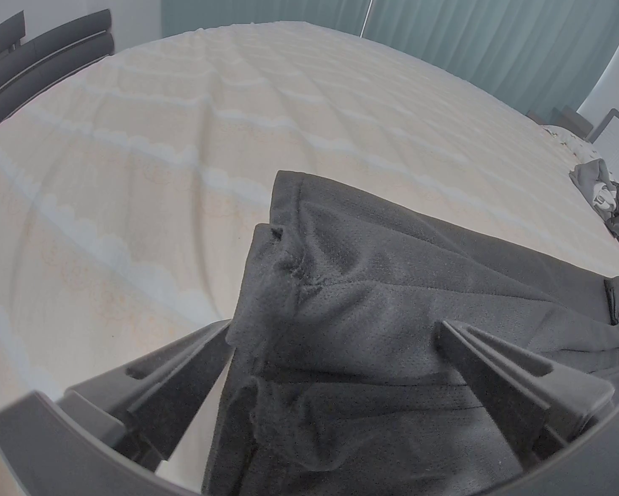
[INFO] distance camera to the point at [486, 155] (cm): 23
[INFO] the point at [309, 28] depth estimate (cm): 64
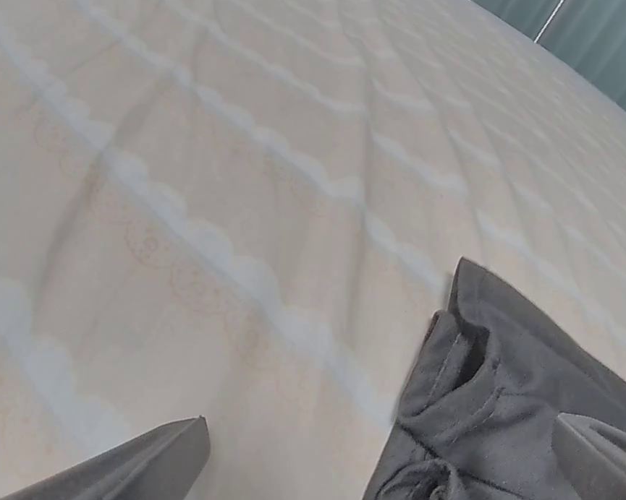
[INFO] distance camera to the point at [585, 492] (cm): 6
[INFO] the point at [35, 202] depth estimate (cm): 14
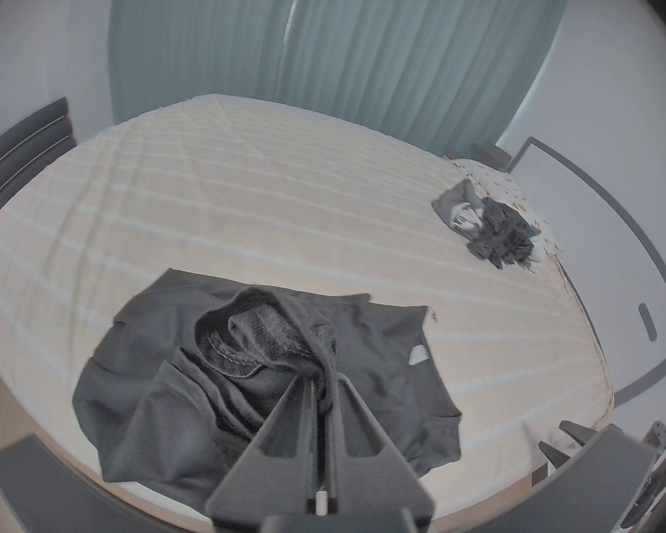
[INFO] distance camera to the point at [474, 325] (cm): 32
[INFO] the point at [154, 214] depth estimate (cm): 26
